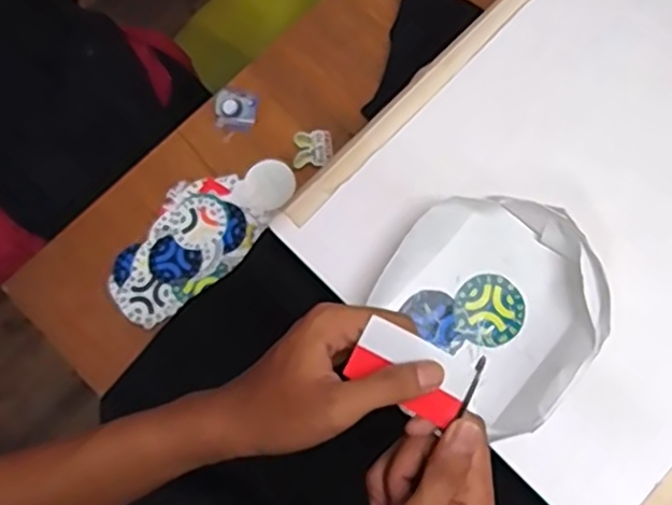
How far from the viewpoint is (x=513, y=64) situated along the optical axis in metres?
0.61

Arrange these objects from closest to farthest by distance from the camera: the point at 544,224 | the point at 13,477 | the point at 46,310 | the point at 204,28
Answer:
the point at 13,477 < the point at 544,224 < the point at 46,310 < the point at 204,28

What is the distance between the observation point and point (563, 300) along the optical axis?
0.55m

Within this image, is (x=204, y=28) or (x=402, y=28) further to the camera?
(x=204, y=28)

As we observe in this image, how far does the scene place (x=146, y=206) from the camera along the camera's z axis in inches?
30.93

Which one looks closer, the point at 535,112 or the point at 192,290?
the point at 535,112

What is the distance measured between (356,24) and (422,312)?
38.5 cm

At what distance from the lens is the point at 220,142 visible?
0.80 metres

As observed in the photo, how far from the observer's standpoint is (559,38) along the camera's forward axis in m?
0.61

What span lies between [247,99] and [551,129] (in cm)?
34.8

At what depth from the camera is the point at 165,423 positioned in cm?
40.9

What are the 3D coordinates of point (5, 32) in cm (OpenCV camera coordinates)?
(-47.9, -32.1, 105.8)

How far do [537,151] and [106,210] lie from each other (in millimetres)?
464

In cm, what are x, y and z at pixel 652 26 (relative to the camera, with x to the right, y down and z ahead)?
(28.6, -20.5, 60.5)

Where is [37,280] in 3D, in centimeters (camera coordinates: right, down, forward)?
(-30.5, 2.8, 75.5)

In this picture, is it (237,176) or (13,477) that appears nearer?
(13,477)

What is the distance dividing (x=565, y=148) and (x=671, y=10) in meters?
0.17

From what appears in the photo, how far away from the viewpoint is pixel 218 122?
0.79 meters

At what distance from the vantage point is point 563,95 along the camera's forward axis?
1.971 feet

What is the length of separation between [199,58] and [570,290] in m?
1.23

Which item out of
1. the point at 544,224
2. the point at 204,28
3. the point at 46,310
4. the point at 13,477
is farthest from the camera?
the point at 204,28

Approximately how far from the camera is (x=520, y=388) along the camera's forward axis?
1.784 ft

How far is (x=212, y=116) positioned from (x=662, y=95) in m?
0.47
